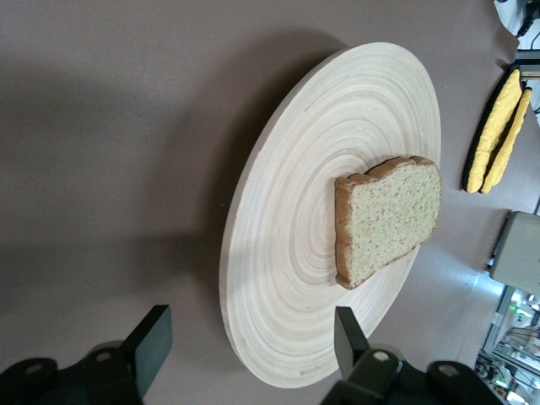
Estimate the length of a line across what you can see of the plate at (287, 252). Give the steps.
True span ≈ 27.9 cm
Opposite edges: (285, 388), (368, 43)
Span in the image = sqrt((368 - 285)^2 + (388 - 43)^2) = 355 px
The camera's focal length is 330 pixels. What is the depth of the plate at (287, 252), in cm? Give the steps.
Distance = focal length * true span / span in the image = 330 * 27.9 / 355 = 25.9 cm
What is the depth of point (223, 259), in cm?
19.0
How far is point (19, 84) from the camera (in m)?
0.137
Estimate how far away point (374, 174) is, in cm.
31.8
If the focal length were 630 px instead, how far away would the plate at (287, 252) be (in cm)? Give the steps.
Distance = focal length * true span / span in the image = 630 * 27.9 / 355 = 49.5 cm
